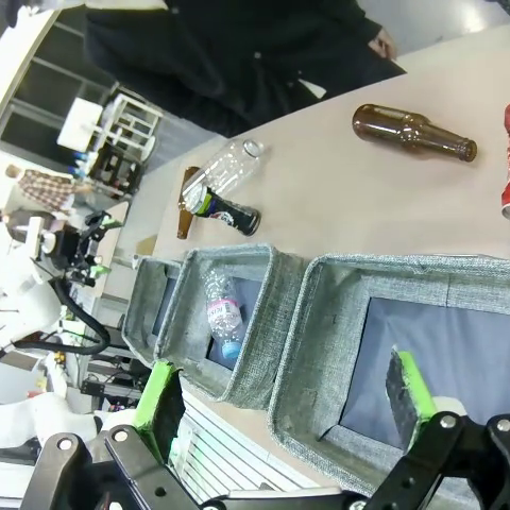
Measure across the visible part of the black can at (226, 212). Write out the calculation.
True size ~ 14.8 cm
Edges: (185, 193), (257, 227)
Size in pixels = sqrt((257 - 185)**2 + (227 - 193)**2) = 80 px
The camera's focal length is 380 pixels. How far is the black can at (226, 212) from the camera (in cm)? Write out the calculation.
Distance from the camera = focal length * true size / size in pixels = 380 * 14.8 / 80 = 70.3 cm
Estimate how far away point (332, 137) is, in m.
0.620
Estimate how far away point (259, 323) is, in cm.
47.4
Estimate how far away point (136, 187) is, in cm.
500.5
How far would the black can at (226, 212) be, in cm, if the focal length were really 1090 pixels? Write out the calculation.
Distance from the camera = focal length * true size / size in pixels = 1090 * 14.8 / 80 = 201.7 cm
